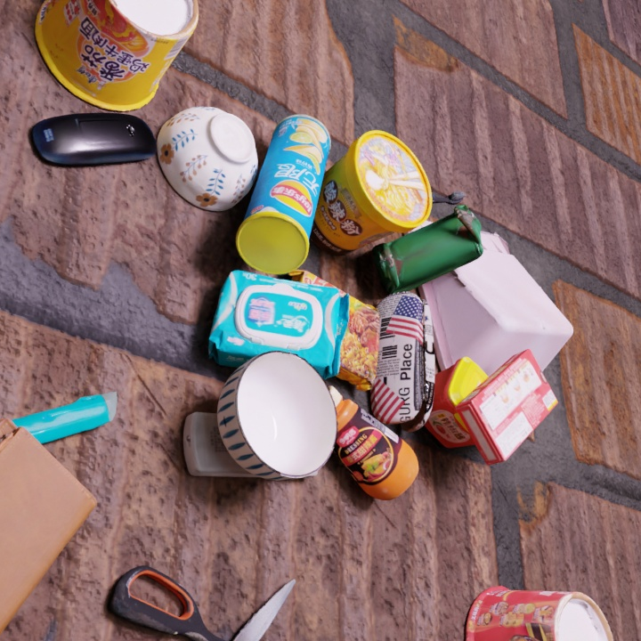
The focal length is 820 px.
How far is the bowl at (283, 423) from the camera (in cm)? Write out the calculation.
Endpoints: (276, 351), (276, 479)
True span ~ 11.8 cm
Span in the image = 479 - 351 = 128 px
Depth = focal length * true span / span in the image = 820 * 11.8 / 128 = 75.6 cm
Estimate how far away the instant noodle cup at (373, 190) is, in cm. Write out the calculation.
Endpoints: (372, 129), (372, 243)
True span ~ 13.1 cm
Span in the image = 243 - 129 = 114 px
Depth = focal length * true span / span in the image = 820 * 13.1 / 114 = 94.2 cm
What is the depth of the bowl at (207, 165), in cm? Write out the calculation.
Endpoints: (207, 106), (207, 210)
True span ~ 11.0 cm
Span in the image = 210 - 106 = 104 px
Depth = focal length * true span / span in the image = 820 * 11.0 / 104 = 86.7 cm
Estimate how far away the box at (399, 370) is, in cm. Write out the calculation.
Endpoints: (414, 293), (403, 428)
True span ~ 15.5 cm
Span in the image = sqrt((414 - 403)**2 + (428 - 293)**2) = 135 px
Depth = focal length * true span / span in the image = 820 * 15.5 / 135 = 94.1 cm
